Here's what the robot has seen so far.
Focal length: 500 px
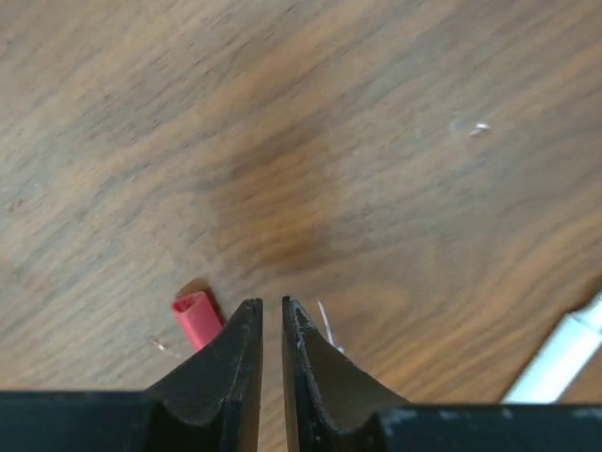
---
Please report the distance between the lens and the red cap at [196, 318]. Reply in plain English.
About 0.165 meters from the camera.

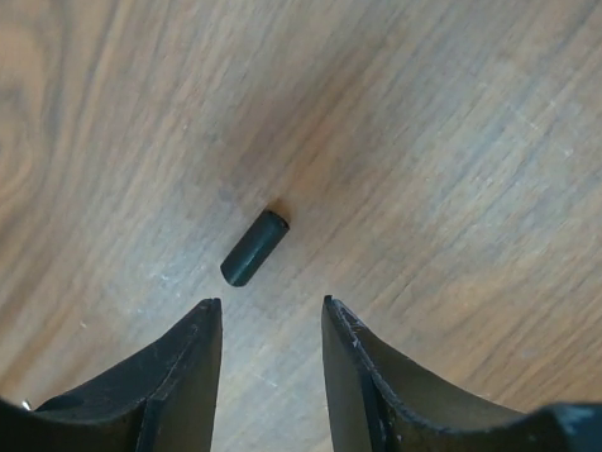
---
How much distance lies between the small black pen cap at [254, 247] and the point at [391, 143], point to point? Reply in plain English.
It's about 0.062 meters.

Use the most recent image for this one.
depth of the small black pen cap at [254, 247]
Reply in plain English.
Estimated at 0.185 meters.

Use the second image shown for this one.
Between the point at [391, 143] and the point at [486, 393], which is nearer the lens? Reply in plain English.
The nearer one is the point at [391, 143].

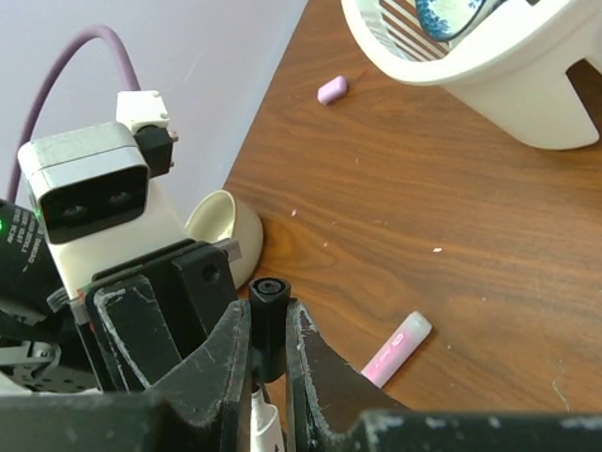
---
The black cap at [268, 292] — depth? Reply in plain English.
Maybe 0.135 meters.

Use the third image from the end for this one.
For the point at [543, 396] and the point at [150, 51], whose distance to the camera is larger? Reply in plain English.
The point at [543, 396], I'd say.

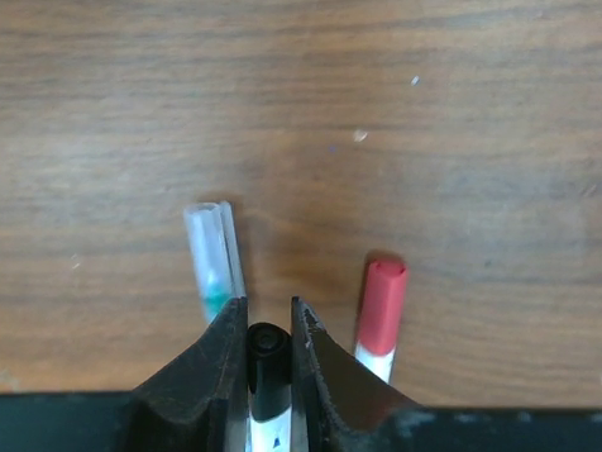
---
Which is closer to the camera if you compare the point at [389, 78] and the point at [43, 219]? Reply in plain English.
The point at [389, 78] is closest.

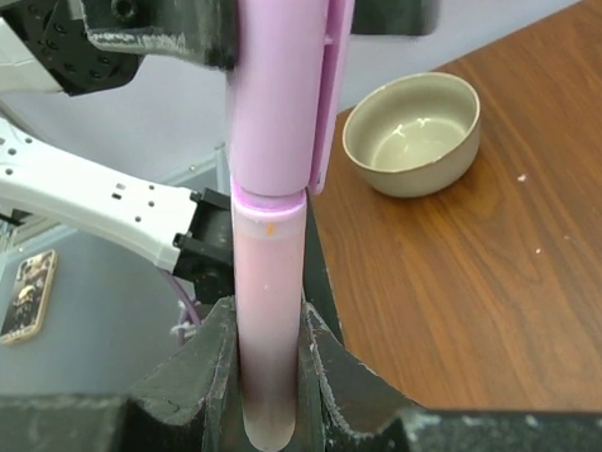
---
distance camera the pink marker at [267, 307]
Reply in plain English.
I'd estimate 0.102 meters.

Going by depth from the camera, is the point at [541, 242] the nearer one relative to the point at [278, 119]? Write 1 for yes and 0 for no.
0

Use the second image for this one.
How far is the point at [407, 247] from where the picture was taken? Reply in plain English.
Maybe 0.192 meters.

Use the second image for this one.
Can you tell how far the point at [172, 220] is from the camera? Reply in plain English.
Its depth is about 0.193 meters.

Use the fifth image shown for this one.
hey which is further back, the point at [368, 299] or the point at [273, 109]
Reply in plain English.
It would be the point at [368, 299].

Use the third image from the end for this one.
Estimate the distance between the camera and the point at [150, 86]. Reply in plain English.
It's 0.753 meters away.

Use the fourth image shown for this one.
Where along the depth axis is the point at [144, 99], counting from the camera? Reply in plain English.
Roughly 0.149 meters.

